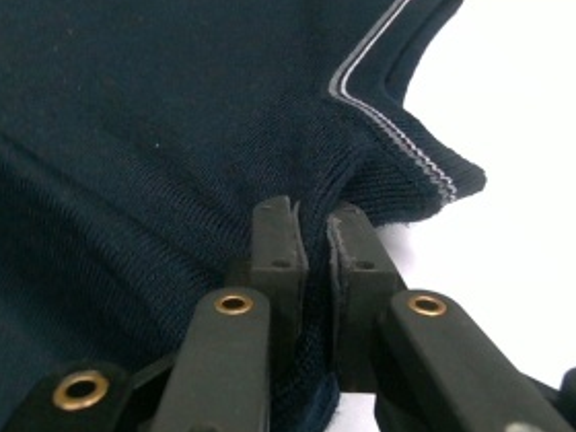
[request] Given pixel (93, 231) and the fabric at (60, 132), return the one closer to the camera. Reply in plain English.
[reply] In this photo, of pixel (93, 231) and the fabric at (60, 132), the one closer to the camera is pixel (93, 231).
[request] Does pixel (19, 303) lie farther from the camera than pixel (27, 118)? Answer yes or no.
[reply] No.
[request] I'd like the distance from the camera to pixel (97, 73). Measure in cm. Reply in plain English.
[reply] Pixel (97, 73) appears at a camera distance of 18.7 centimeters.
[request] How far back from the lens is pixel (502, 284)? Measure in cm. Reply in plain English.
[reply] Relative to the camera, pixel (502, 284) sits at a depth of 16.6 centimeters.
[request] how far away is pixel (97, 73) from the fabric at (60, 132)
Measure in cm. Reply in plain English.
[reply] From the fabric at (60, 132) to pixel (97, 73) it is 3.8 centimeters.
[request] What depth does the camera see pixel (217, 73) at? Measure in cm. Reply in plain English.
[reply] The depth of pixel (217, 73) is 18.6 centimeters.
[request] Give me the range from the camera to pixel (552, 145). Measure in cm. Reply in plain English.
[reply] From where the picture was taken, pixel (552, 145) is about 20.8 centimeters away.
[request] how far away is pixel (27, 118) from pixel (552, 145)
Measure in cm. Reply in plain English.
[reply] The distance separating pixel (552, 145) and pixel (27, 118) is roughly 22.3 centimeters.
